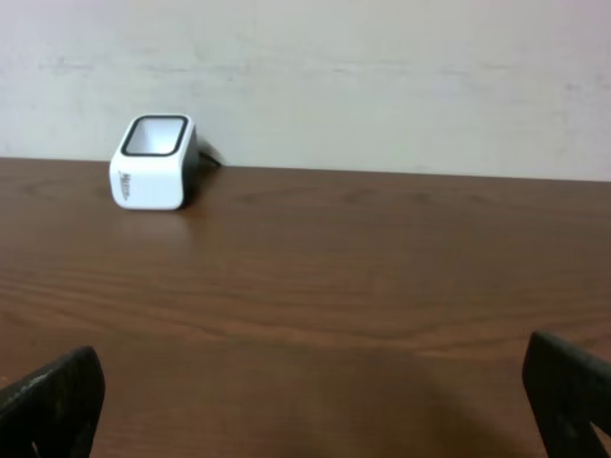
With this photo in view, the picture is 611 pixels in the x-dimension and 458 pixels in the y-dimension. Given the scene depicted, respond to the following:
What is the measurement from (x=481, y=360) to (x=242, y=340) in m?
0.183

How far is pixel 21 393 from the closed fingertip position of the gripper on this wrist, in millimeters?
55

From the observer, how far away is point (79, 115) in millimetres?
609

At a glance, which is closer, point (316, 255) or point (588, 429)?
point (588, 429)

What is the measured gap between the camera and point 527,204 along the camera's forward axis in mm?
519

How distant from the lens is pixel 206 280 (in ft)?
1.279

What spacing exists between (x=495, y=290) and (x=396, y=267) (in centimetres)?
9.1

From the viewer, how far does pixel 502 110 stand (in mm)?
540

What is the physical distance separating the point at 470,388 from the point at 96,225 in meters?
0.420

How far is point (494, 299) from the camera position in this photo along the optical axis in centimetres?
36.5

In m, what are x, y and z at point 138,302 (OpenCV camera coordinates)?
(-0.148, 0.065, 0.365)

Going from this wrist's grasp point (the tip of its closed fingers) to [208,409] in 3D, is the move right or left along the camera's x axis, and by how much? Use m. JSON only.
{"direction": "left", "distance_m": 0.064}

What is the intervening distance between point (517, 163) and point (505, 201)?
8.6cm

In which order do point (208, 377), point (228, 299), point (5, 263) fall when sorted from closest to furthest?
point (208, 377)
point (228, 299)
point (5, 263)

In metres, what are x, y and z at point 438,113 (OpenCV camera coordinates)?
(0.178, -0.154, 0.552)

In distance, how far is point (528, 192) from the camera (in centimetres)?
54.7

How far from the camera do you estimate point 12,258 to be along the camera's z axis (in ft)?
1.380

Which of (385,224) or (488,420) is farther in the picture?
(385,224)

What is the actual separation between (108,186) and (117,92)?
13.8 centimetres

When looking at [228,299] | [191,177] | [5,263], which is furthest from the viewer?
[191,177]

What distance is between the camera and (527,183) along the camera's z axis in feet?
1.871

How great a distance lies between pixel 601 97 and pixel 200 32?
1.703 ft

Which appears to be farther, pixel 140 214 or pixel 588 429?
pixel 140 214

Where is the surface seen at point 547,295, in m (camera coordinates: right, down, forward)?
(0.218, 0.060, 0.370)

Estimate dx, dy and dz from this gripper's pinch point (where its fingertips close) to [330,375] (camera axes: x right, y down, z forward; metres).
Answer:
(0.018, 0.071, 0.203)

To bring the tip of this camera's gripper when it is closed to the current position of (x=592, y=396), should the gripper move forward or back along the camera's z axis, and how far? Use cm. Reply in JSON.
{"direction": "back", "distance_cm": 2.2}

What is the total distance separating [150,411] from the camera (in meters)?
0.273
